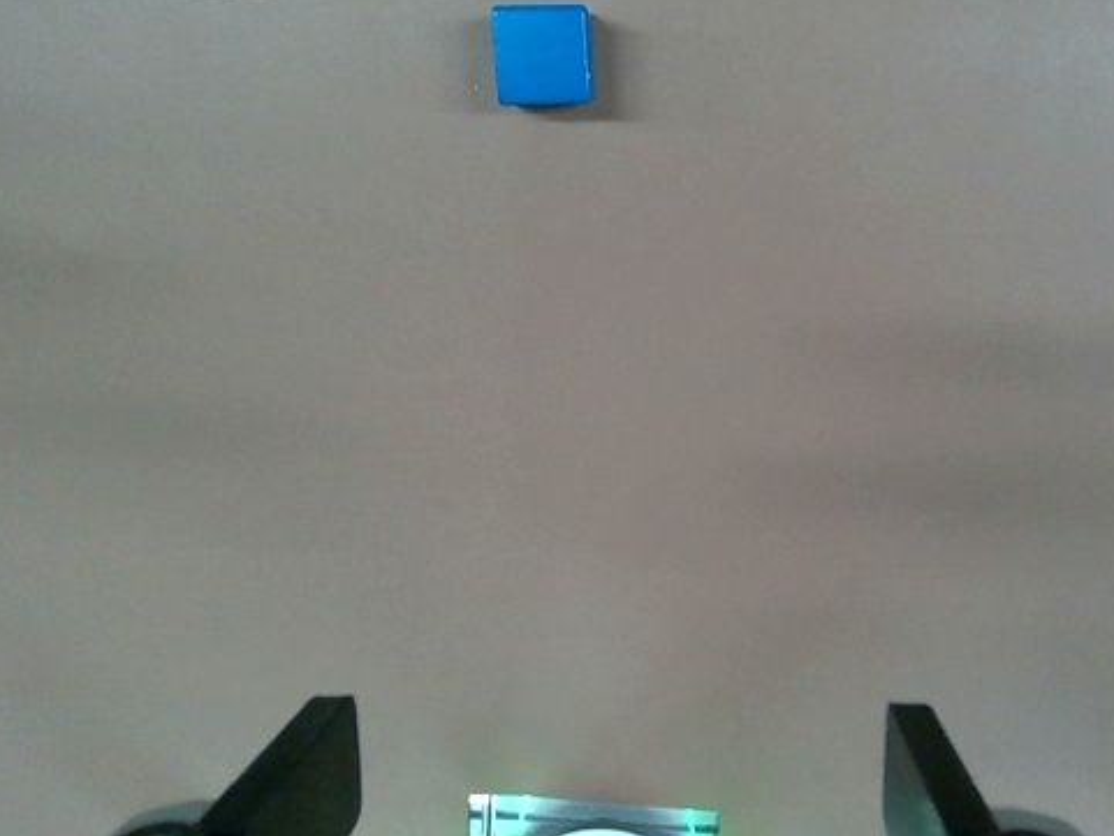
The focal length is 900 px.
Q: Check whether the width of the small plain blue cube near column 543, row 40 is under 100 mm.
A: Yes
